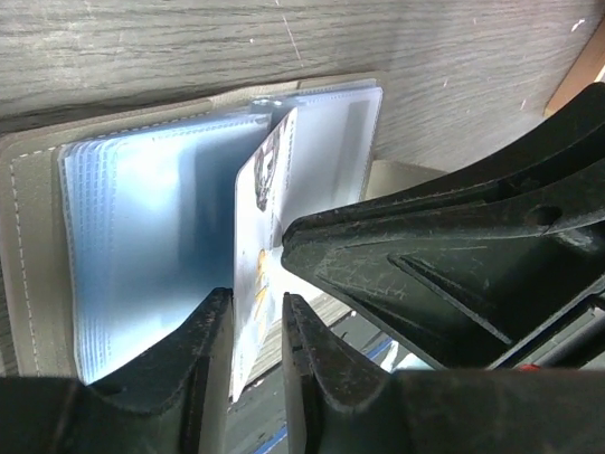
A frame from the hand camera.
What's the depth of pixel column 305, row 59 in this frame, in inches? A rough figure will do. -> Approximately 6 inches
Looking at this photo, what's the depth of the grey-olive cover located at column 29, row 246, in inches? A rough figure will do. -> Approximately 4 inches
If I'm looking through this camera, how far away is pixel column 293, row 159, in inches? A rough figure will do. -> Approximately 7 inches
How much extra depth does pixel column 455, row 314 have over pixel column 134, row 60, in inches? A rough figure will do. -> Approximately 2 inches
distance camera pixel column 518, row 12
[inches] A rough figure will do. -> Approximately 12 inches
